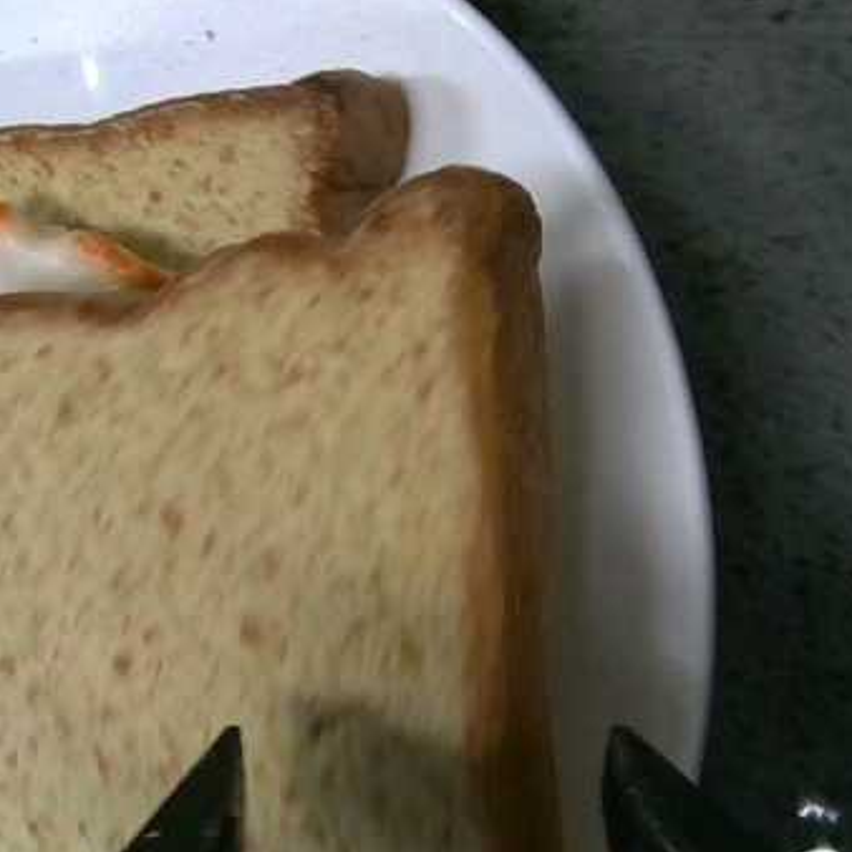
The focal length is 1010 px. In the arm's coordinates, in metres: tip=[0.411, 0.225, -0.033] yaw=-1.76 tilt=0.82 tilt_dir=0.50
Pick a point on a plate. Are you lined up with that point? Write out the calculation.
Plate: pixel (109, 11)
Going straight down, the gripper lands at: (414, 748)
Error right in the picture ≈ -0.068 m
Error up in the picture ≈ 0.111 m
Picture right, in the arm's axes = (cos(yaw), sin(yaw)) = (cos(-1.76), sin(-1.76)) = (-0.188, -0.982)
Picture up, in the arm's axes = (-sin(yaw), cos(yaw)) = (0.982, -0.188)
Move = error right × picture right + error up × picture up = -0.068 × (-0.188, -0.982) + 0.111 × (0.982, -0.188) = (0.122, 0.046) m
New position = tip + move = (0.411, 0.225) + (0.122, 0.046) = (0.533, 0.271) m
Distance to move = √(0.122² + 0.046²) = 0.130 m
Lined up (within 0.02 m)? 0.130 ≥ 0.02, so no
